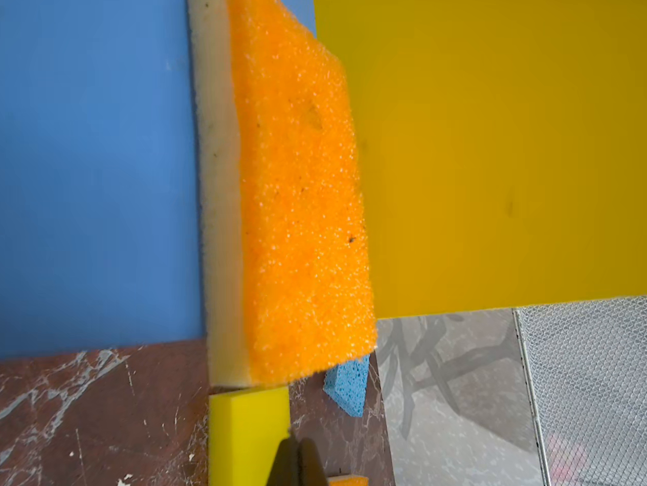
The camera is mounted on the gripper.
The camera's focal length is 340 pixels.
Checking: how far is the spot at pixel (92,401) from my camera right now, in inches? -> 7.3
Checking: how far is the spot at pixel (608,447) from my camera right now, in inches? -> 17.7
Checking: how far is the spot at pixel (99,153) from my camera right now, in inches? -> 3.0
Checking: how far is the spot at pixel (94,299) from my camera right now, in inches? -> 2.7
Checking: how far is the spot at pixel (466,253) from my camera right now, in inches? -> 5.5
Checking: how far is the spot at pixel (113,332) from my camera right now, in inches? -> 2.8
